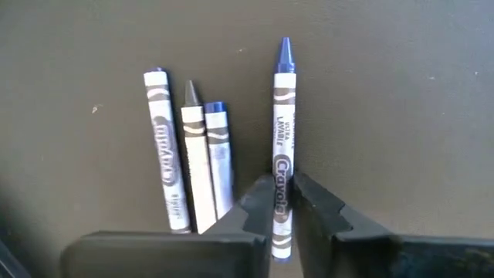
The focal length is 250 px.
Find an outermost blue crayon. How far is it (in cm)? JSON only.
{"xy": [285, 76], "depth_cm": 9.2}
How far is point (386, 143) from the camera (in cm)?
10.3
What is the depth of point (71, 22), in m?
0.10
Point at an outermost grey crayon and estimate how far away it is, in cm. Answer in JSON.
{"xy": [155, 77], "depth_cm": 9.6}
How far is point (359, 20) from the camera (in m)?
0.09
